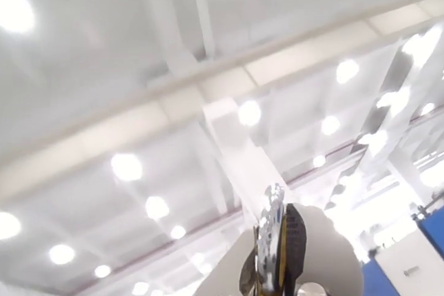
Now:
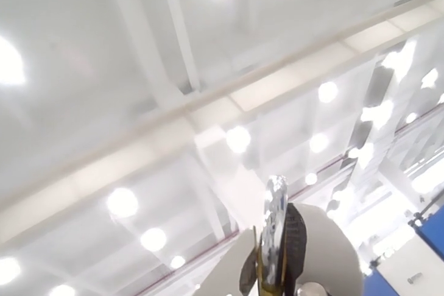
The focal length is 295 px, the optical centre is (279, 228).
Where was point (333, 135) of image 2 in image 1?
[346, 118]
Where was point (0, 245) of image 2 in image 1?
[3, 199]
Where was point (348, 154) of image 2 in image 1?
[359, 139]
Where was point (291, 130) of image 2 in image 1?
[304, 108]
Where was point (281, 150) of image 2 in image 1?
[291, 128]
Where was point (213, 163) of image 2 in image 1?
[221, 136]
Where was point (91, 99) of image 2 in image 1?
[102, 58]
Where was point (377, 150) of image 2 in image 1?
[390, 138]
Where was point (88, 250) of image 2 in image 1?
[90, 212]
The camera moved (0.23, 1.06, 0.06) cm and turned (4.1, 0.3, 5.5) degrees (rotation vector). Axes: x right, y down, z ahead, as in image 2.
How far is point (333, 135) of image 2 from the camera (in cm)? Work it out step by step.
In image 1: (346, 118)
Lens distortion: small
With the camera's turn undone = (346, 118) rotated by (-4.1, -0.3, -5.5) degrees = (333, 136)
Parallax in y = 136 - 135 = 1 px, too small to triangulate
Estimated depth: about 535.1 cm
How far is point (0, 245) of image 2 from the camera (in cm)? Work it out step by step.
In image 1: (3, 199)
Lens distortion: too large to triangulate
Estimated depth: about 277.4 cm
